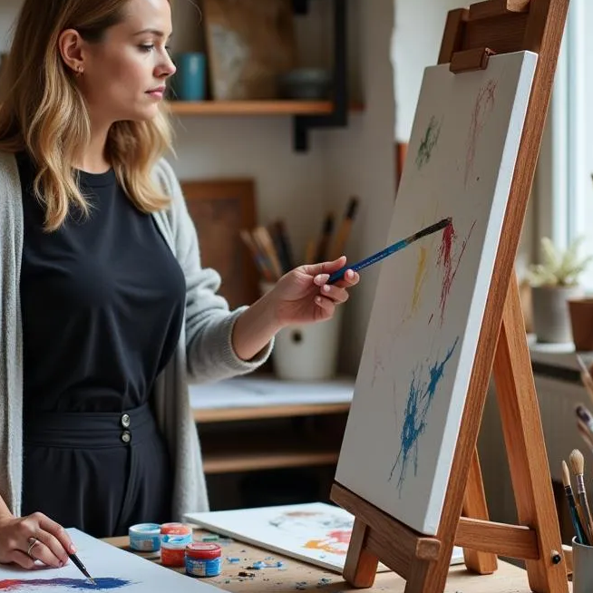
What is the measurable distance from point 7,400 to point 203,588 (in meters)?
0.51

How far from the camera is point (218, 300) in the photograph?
91.3 inches

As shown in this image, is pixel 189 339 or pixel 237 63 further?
pixel 237 63

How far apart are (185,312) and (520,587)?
0.80m

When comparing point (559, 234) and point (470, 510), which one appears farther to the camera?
point (559, 234)

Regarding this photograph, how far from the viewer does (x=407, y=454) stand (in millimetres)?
1606

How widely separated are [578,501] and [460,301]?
284mm

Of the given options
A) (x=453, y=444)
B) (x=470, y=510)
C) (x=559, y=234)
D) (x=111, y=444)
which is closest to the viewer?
(x=453, y=444)

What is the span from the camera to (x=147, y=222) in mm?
2236

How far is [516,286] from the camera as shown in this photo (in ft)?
5.48

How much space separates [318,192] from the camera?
3.92m

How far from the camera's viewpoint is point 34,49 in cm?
210

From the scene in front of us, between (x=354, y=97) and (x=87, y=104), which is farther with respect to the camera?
(x=354, y=97)

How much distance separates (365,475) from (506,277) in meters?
0.37

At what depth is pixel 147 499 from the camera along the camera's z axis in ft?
7.27

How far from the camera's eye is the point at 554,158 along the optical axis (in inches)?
137

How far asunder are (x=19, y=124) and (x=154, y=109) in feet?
0.73

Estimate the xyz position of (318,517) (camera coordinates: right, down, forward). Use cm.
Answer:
(3, 35, 211)

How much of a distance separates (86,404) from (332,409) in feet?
4.12

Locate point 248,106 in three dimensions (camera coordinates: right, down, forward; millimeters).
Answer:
(-126, -503, 3512)

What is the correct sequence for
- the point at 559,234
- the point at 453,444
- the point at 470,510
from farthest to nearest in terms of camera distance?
the point at 559,234
the point at 470,510
the point at 453,444

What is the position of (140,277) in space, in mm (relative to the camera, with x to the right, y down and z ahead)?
(-254, -30, 2147)

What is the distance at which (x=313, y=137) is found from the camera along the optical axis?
391 centimetres
